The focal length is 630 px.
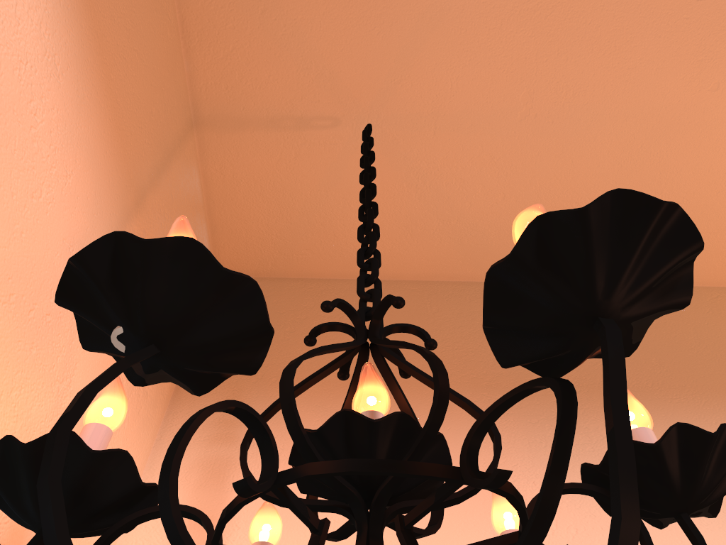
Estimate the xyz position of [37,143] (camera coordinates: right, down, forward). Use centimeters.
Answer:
(-34, -16, 66)

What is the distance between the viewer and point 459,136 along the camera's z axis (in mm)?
1307

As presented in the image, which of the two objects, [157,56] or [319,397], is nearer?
[157,56]

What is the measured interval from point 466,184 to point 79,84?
838 mm

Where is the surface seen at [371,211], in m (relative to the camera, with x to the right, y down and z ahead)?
(0.01, -0.12, 0.91)

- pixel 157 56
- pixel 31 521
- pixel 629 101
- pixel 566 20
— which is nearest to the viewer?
pixel 31 521

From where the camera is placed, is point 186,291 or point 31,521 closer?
point 186,291

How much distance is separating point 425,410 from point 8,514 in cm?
78

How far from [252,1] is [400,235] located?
58cm

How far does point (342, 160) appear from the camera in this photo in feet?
4.40

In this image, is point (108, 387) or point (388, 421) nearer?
point (388, 421)

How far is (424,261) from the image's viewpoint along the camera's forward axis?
4.93 ft

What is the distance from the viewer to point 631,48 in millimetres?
1202

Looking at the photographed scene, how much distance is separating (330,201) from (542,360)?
1.04 meters

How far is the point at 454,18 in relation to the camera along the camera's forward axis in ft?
3.85

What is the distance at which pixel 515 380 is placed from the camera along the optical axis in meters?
1.24

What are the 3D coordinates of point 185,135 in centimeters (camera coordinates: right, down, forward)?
(-35, -32, 124)

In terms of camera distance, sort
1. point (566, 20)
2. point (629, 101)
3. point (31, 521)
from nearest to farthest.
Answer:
point (31, 521)
point (566, 20)
point (629, 101)

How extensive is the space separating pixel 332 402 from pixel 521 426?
0.35 m

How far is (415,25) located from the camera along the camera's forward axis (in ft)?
3.87

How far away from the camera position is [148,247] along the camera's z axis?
0.37 m

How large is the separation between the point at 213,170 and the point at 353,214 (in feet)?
1.05

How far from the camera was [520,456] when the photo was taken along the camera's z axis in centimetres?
108
